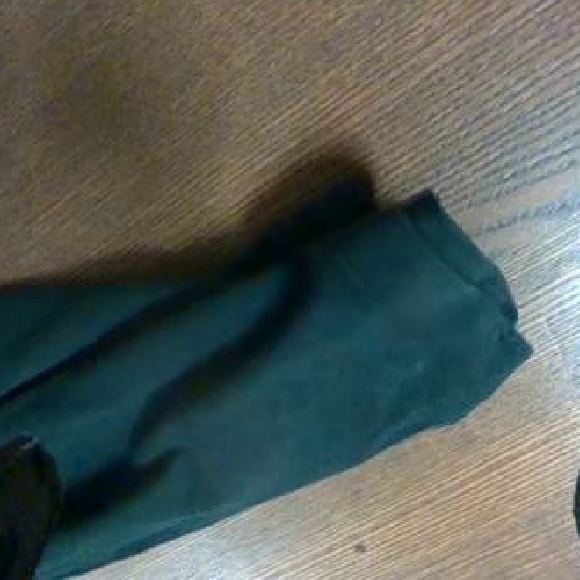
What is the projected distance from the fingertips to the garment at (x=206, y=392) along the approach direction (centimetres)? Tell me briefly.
Approximately 11 cm.
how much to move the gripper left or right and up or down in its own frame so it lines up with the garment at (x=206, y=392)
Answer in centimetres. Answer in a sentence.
It's 4 cm left and 7 cm down.
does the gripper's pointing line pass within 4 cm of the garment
No
